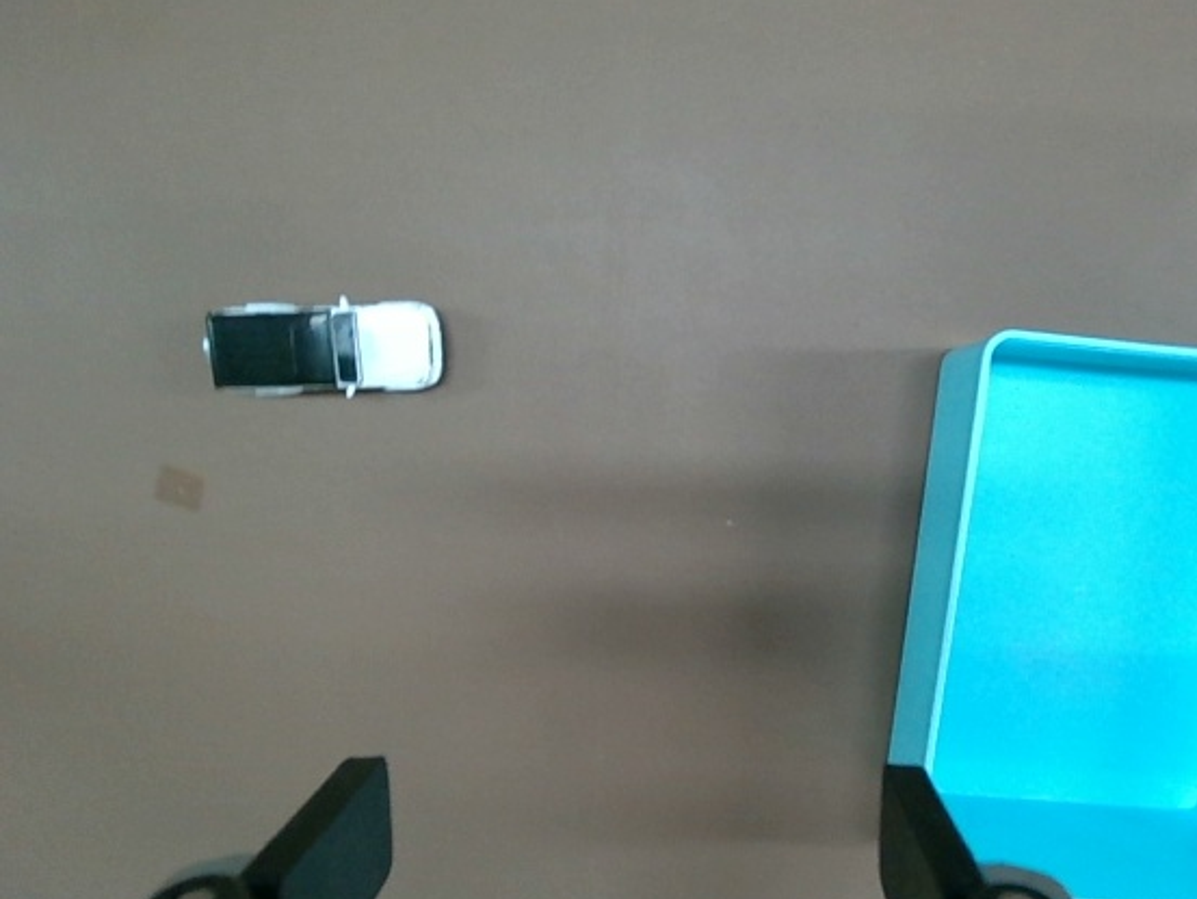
What is the longest dimension of the jeep toy at [325, 352]? No need to be exact. Tell me briefly.
Answer: The estimated length of the jeep toy at [325, 352] is 0.14 m.
width of the jeep toy at [325, 352]? No need to be exact. Tell me briefly.
Answer: The jeep toy at [325, 352] measures 0.05 m across.
So how far away from us is the bin at [944, 566] in this picture? No need to be exact. Tell me briefly.
Answer: The bin at [944, 566] appears at a camera distance of 0.46 m.
